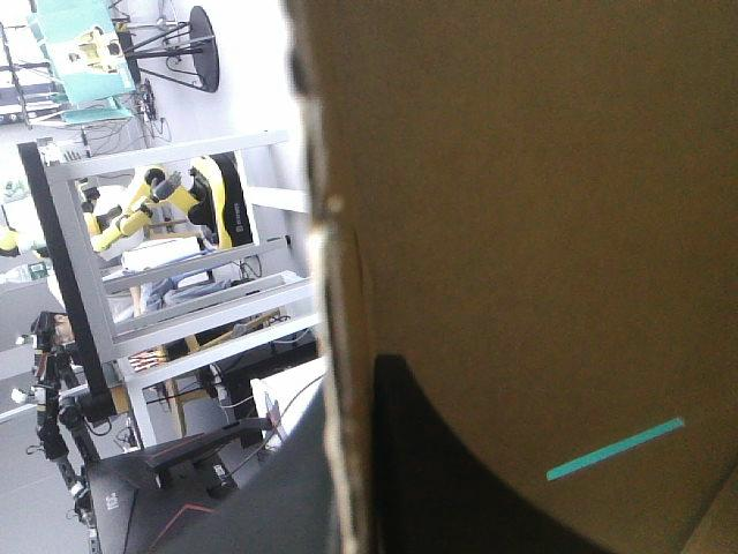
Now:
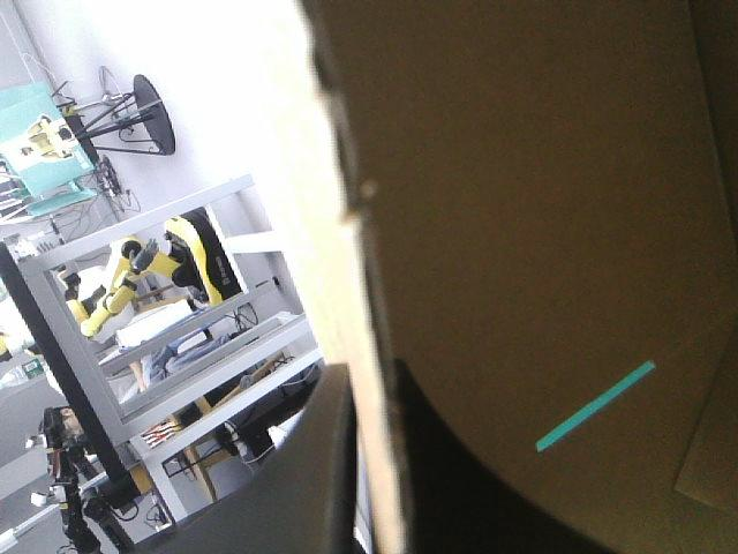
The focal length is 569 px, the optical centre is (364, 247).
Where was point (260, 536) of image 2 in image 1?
on the gripper
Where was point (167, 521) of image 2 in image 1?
[136, 444]
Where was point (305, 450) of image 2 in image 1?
on the gripper
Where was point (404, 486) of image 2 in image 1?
on the gripper
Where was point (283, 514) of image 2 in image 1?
on the gripper
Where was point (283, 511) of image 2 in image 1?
on the gripper
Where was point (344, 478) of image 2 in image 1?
on the gripper
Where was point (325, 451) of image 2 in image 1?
on the gripper
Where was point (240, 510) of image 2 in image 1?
on the gripper
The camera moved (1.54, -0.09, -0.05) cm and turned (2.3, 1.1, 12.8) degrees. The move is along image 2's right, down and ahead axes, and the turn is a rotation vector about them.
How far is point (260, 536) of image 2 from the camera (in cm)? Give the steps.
Match in image 1: it moves with the camera, so can't triangulate
Depth: about 6.1 cm
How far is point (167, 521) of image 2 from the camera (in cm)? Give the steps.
Match in image 1: (136, 444)
Lens distortion: small
Corrected for the turn = (136, 444) rotated by (-2.3, -1.1, -12.8) degrees = (173, 520)
Disparity in x = 173 - 167 = 6 px, too small to triangulate
Depth: about 173.0 cm
